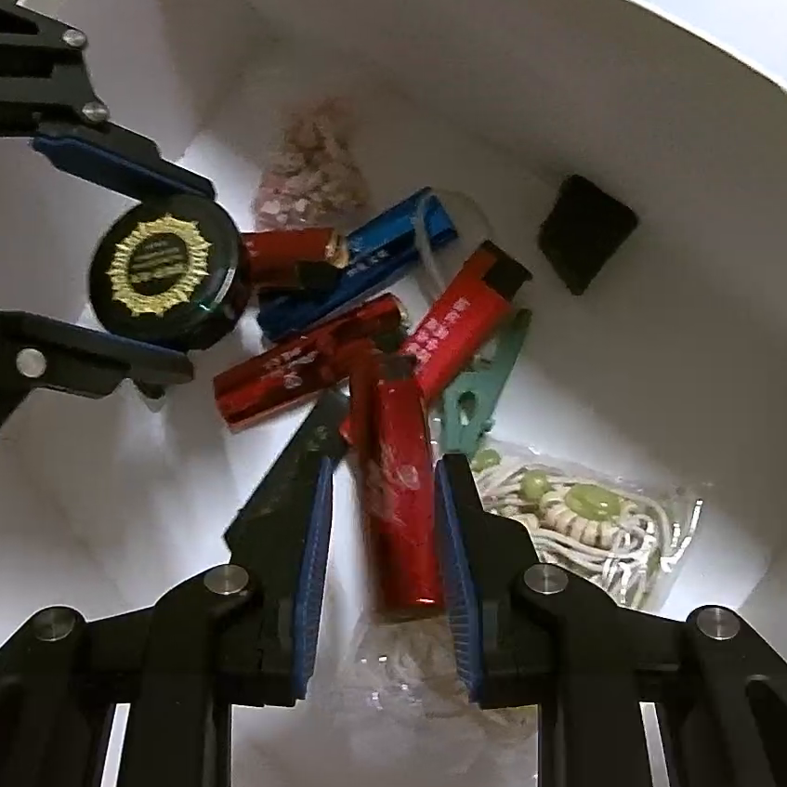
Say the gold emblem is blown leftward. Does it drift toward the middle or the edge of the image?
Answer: the edge
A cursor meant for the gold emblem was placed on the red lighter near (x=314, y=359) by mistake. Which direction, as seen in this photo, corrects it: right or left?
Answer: left
